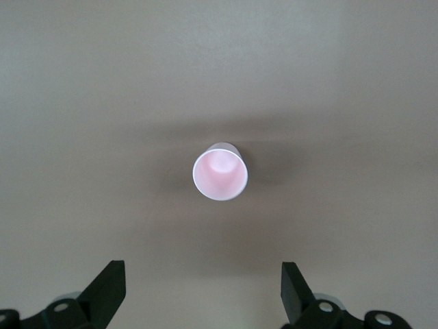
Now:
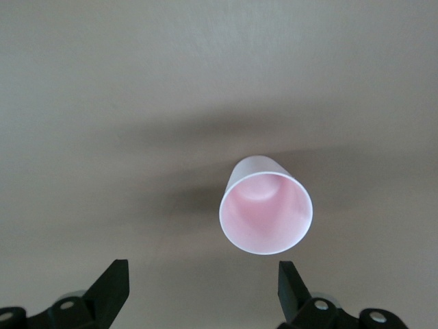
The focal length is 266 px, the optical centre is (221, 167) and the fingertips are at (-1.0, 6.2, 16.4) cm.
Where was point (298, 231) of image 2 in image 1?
[237, 187]
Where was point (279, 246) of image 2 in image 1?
[225, 196]
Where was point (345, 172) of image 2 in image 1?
[281, 158]
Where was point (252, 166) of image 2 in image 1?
[217, 147]
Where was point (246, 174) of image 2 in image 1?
[210, 149]
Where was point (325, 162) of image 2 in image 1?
[268, 151]
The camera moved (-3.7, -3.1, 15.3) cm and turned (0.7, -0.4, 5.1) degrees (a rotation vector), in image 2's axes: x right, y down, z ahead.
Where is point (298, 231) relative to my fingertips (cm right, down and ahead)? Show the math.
Same point in image 1: (237, 187)
Lens distortion: small
Without the rotation = (237, 187) rotated by (-0.7, 0.4, -5.1) degrees = (241, 189)
Disparity in x = 241 - 298 = -57 px
Pixels from centre = 241 - 221 = 20 px
Depth = (focal length · move right - pixels from centre · move ahead) / disparity = (266 · (-3.7) - 20 · 15.3) / (-57) = (-984.2 - 306) / (-57) = -1290.2 / (-57) = 22.6 cm
Right of the camera = (x - centre x) · depth / focal length = (298 - 221) · 22.6 / 266 = 6.5 cm
Down from the camera = (y - centre y) · depth / focal length = (231 - 167) · 22.6 / 266 = 5.4 cm
Offset = (right, down, depth) - fingertips = (6.5, 5.4, 22.6) - (-1.0, 6.2, 16.4) = (7.5, -0.8, 6.2) cm
Between the fingers? no
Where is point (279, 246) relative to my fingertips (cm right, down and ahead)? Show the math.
Same point in image 1: (225, 196)
Lens distortion: small
Without the rotation = (225, 196) rotated by (-0.7, 0.4, -5.1) degrees = (230, 199)
Disparity in x = 230 - 279 = -49 px
Pixels from centre = 230 - 221 = 9 px
Depth = (focal length · move right - pixels from centre · move ahead) / disparity = (266 · (-3.7) - 9 · 15.3) / (-49) = (-984.2 - 137.7) / (-49) = -1121.9 / (-49) = 22.9 cm
Right of the camera = (x - centre x) · depth / focal length = (279 - 221) · 22.9 / 266 = 5.0 cm
Down from the camera = (y - centre y) · depth / focal length = (246 - 167) · 22.9 / 266 = 6.8 cm
Offset = (right, down, depth) - fingertips = (5.0, 6.8, 22.9) - (-1.0, 6.2, 16.4) = (6.0, 0.6, 6.5) cm
Between the fingers? no
